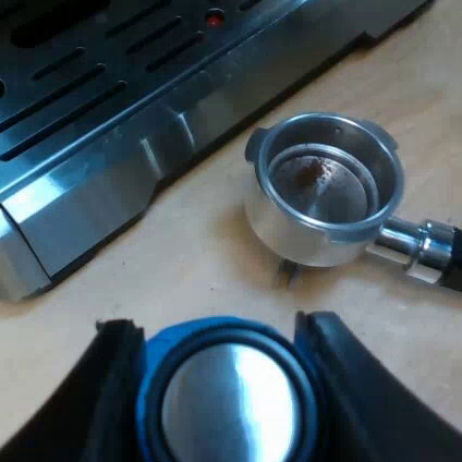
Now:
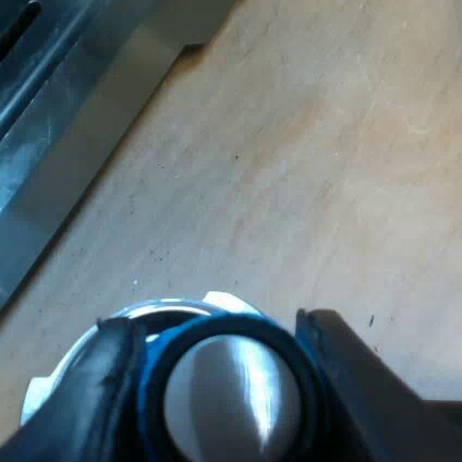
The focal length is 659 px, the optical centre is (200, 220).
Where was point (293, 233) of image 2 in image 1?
[407, 162]
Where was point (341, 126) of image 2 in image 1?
[454, 112]
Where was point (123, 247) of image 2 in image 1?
hidden
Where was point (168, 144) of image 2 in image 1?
[334, 96]
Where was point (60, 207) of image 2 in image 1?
[268, 93]
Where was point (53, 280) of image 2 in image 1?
[242, 151]
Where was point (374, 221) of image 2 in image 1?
out of view
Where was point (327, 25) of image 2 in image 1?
[457, 55]
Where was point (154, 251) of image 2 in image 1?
hidden
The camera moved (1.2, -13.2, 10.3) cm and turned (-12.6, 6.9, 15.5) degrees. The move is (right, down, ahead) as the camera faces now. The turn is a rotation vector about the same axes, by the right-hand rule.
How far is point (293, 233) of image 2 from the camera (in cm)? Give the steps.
In image 1: (407, 162)
Lens distortion: small
Corrected for the turn = (407, 162) rotated by (12.6, -6.9, -15.5) degrees = (289, -29)
Shift in y = -29 - 233 = -262 px
Pixels from centre = -29 - 220 = -249 px
Depth = (focal length · move down - pixels from centre · move ahead) / shift = (659 · (-13.2) - (-249) · 10.3) / (-262) = (-8698.8 - (-2564.7)) / (-262) = -6134.1 / (-262) = 23.4 cm
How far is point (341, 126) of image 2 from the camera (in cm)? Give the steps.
In image 1: (454, 112)
Lens distortion: small
Corrected for the turn = (454, 112) rotated by (12.6, -6.9, -15.5) degrees = (323, -94)
Shift in y = -94 - 126 = -220 px
Pixels from centre = -94 - 220 = -314 px
Depth = (focal length · move down - pixels from centre · move ahead) / shift = (659 · (-13.2) - (-314) · 10.3) / (-220) = (-8698.8 - (-3234.2)) / (-220) = -5464.6 / (-220) = 24.8 cm
